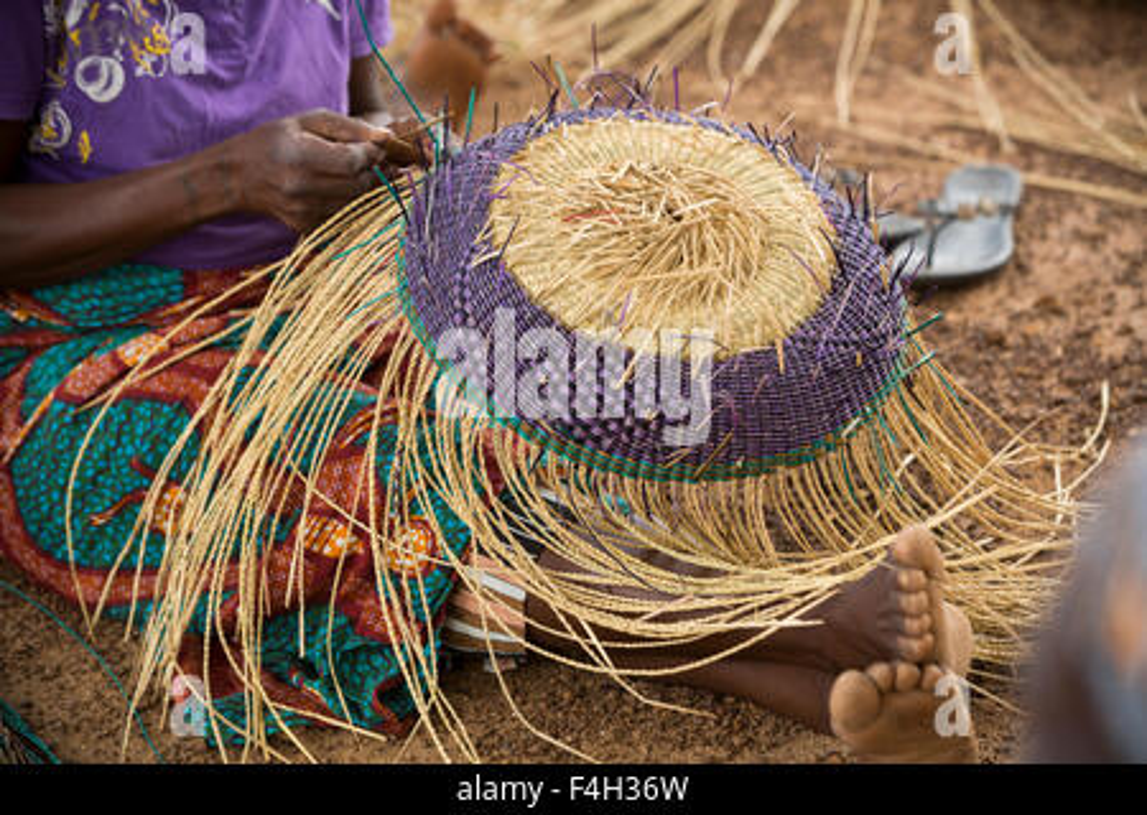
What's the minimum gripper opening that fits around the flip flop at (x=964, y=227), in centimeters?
10.1 cm
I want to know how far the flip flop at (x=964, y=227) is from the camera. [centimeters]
186.7 cm
